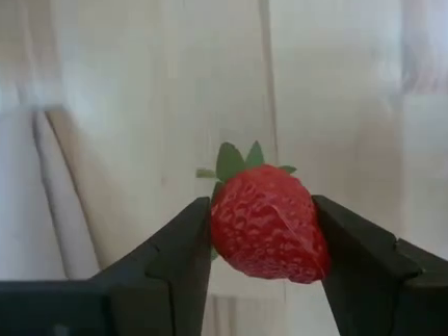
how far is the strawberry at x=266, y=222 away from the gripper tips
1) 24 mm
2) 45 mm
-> 1
